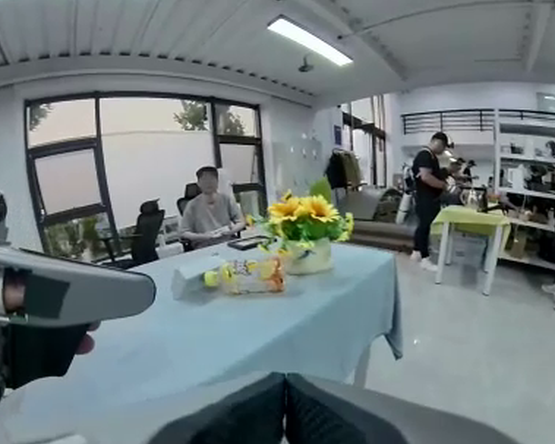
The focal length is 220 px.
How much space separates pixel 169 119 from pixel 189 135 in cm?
38.8

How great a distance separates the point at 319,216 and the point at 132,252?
2426 millimetres

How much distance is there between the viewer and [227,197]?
215.4cm

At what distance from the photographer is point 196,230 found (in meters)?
1.993

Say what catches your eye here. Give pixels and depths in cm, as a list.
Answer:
- snack bag (248,274): 38.5 cm

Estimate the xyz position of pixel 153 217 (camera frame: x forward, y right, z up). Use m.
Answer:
(2.328, -1.393, 0.085)

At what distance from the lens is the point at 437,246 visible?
9.737 feet

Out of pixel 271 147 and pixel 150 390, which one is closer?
pixel 150 390

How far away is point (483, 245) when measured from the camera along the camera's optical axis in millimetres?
2221

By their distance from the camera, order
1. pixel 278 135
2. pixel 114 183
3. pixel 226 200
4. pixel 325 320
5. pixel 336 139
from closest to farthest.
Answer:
1. pixel 325 320
2. pixel 226 200
3. pixel 114 183
4. pixel 278 135
5. pixel 336 139

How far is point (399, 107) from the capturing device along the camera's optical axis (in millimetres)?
4990

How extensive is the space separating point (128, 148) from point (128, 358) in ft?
10.850

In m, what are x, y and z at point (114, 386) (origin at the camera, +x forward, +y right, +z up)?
(0.178, -0.194, -0.180)

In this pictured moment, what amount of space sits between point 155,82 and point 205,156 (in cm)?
129.3

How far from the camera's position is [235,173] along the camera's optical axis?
12.726 ft

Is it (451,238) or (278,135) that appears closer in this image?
(451,238)

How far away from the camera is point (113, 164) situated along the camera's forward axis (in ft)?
8.485

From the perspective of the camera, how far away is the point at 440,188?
197.2 cm
